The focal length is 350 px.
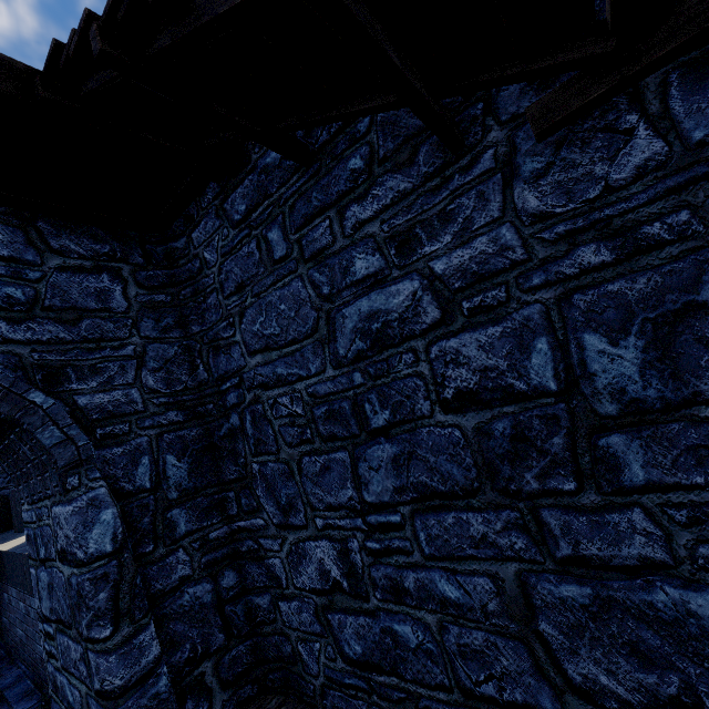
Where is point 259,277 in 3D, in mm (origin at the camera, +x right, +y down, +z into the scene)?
(-1053, -856, 3939)

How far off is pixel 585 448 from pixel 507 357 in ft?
2.36

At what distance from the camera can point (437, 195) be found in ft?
8.75

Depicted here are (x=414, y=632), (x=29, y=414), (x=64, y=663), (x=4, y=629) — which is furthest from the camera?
(x=4, y=629)

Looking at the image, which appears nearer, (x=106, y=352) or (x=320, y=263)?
(x=320, y=263)

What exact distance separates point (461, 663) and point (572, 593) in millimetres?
1160

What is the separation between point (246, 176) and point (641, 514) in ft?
14.8

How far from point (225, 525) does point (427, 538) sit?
2.71 meters

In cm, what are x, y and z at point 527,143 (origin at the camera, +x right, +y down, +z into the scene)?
(112, -136, 228)

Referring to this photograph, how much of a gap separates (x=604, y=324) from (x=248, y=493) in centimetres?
401

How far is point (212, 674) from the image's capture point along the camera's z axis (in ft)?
12.8

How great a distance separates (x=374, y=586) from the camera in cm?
325

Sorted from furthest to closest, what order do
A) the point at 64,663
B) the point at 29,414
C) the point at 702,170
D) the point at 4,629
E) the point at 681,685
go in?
1. the point at 4,629
2. the point at 64,663
3. the point at 29,414
4. the point at 681,685
5. the point at 702,170

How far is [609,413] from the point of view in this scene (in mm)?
2115

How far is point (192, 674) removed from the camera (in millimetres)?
3754

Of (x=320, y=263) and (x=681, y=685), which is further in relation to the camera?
(x=320, y=263)

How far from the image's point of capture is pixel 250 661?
4.15 meters

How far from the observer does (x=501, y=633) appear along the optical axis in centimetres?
259

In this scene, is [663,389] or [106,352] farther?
[106,352]

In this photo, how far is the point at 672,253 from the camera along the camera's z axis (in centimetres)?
191

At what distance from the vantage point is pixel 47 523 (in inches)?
150

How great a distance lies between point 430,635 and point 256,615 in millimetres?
2360

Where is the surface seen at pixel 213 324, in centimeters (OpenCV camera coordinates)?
(-181, -39, 454)
